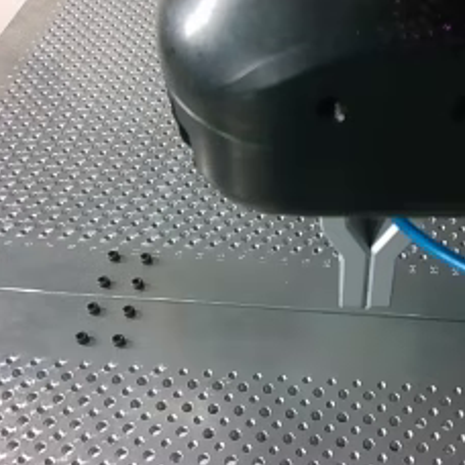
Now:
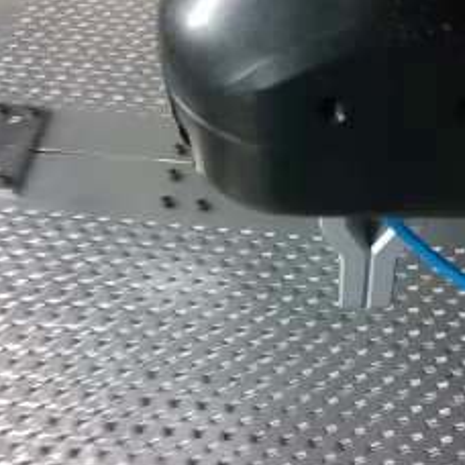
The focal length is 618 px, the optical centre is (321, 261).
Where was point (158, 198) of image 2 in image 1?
[73, 335]
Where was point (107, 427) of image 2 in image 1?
out of view
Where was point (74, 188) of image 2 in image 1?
out of view
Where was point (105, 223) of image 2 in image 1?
[15, 363]
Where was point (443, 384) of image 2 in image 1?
out of view
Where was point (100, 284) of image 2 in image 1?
[1, 431]
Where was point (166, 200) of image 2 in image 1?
[81, 337]
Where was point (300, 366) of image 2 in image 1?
out of view
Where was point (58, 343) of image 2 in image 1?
out of view
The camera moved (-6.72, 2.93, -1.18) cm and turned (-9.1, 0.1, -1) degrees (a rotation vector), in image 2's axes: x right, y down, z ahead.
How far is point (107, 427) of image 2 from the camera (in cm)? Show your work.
Same point in image 1: out of view, so can't triangulate
Depth ≈ 43.1 cm
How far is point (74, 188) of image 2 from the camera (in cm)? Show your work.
Same point in image 1: out of view, so can't triangulate
Depth ≈ 53.8 cm
